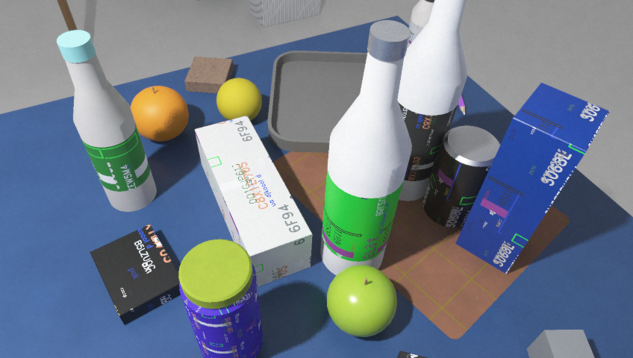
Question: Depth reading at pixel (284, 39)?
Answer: 2503 millimetres

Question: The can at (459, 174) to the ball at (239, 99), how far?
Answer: 324 millimetres

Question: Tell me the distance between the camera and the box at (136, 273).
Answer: 526 millimetres

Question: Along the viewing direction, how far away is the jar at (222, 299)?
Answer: 375 millimetres

